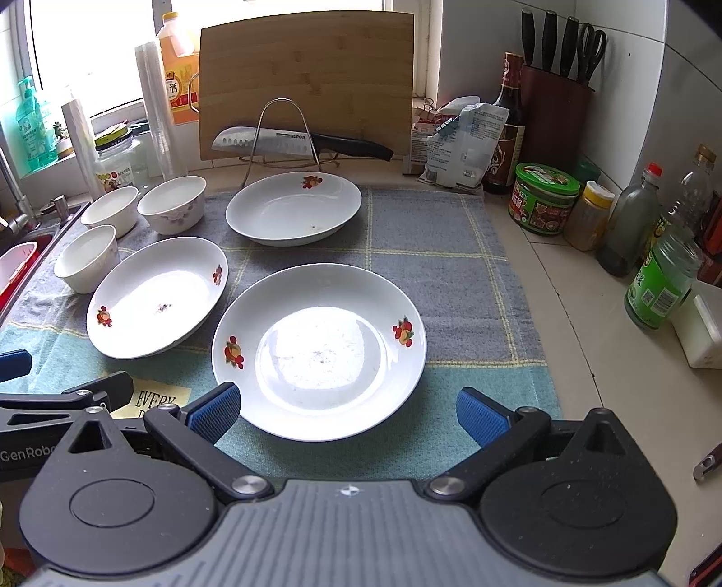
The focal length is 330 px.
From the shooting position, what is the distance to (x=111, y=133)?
0.43 metres

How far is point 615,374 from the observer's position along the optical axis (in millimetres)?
276

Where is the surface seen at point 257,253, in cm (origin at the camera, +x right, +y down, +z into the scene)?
(-11.2, -6.9, 40.0)

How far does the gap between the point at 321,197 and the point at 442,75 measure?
309 millimetres

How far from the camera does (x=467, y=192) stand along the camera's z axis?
491 mm

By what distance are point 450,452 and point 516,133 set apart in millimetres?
452

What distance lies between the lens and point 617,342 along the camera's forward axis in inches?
11.94

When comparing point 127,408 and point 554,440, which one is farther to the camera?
point 127,408

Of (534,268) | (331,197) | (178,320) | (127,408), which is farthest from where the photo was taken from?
(331,197)

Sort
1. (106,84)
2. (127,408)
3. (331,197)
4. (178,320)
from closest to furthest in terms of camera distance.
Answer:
(127,408) → (178,320) → (331,197) → (106,84)

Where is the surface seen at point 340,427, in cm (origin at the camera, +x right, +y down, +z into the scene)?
(-0.7, 8.7, 23.9)

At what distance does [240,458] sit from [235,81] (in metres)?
0.52

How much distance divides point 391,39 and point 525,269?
1.278 feet

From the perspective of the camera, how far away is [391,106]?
445 mm

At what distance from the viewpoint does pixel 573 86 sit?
0.34m

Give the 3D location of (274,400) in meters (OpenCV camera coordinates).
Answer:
(-0.061, 0.075, 0.265)

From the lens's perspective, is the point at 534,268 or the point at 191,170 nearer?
the point at 534,268

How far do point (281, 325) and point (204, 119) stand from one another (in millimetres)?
397

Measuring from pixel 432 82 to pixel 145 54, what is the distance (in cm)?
50.1

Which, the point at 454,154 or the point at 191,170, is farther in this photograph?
the point at 191,170

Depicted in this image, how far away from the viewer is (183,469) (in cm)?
5.6

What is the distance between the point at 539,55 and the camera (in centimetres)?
37.2

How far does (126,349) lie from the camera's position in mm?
288
